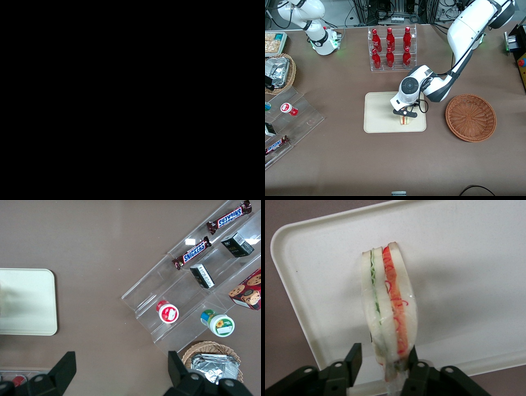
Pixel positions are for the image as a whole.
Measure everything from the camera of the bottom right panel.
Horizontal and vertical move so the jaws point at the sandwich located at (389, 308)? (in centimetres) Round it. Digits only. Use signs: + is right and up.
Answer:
+1, +5
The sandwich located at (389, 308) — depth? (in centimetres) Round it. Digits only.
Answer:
13
